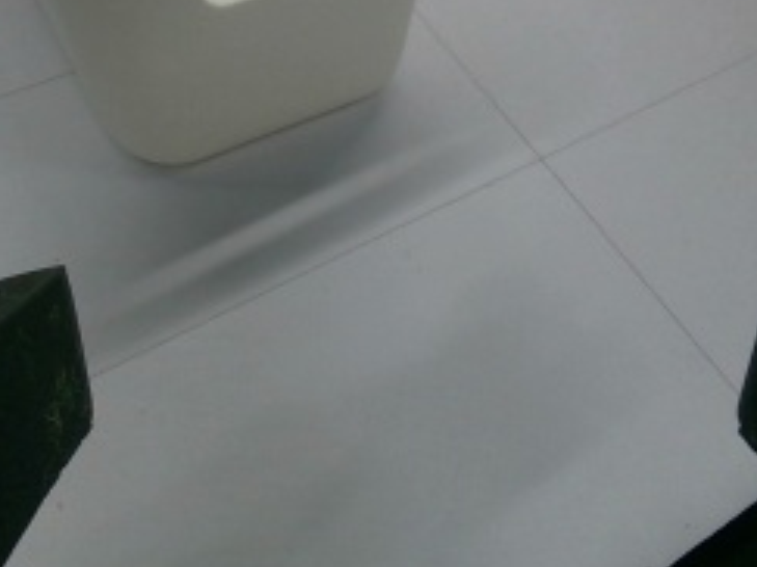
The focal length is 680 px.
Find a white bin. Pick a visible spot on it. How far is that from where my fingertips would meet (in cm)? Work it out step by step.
Where the fingertips would meet: pixel (400, 320), depth ≈ 10.8 cm
White bin: pixel (216, 57), depth ≈ 15.5 cm
Ahead = object depth - fingertip depth = 15.5 - 10.8 = 4.7 cm
Right of the fingertips ≈ -4.0 cm
Down from the fingertips ≈ -6.3 cm
Total distance = sqrt(ahead^2 + right^2 + down^2) = sqrt(4.7^2 + (-4.0)^2 + (-6.3)^2) = 8.8 cm
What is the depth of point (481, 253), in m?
0.19
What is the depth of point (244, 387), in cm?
16.4
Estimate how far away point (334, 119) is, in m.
0.20
